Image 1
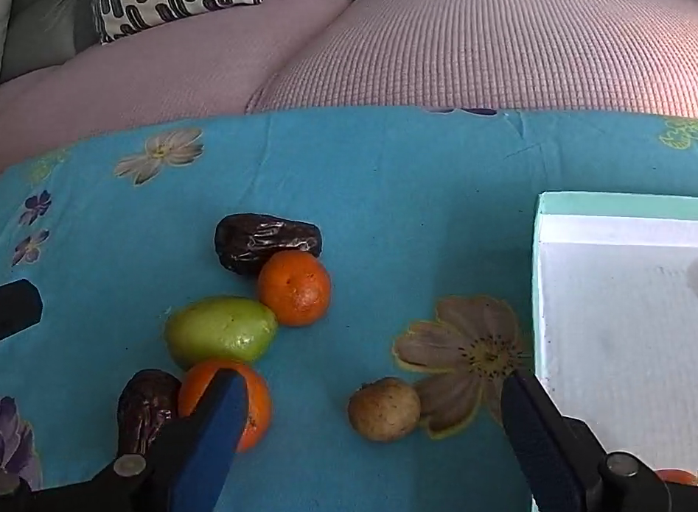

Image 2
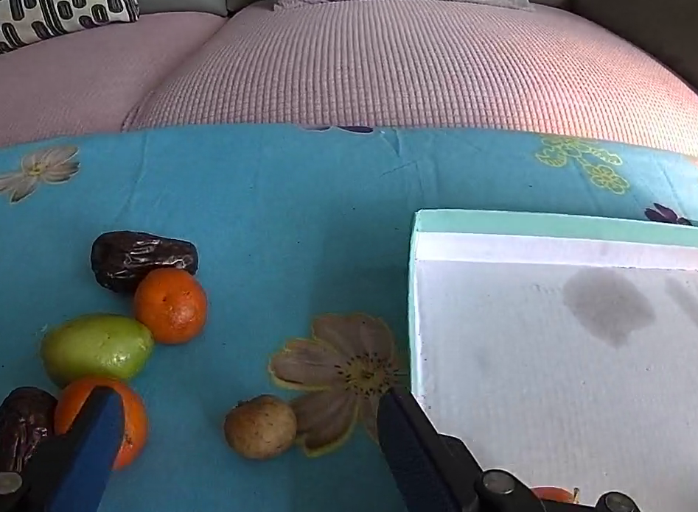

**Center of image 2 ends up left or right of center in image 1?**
right

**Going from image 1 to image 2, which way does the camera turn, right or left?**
right

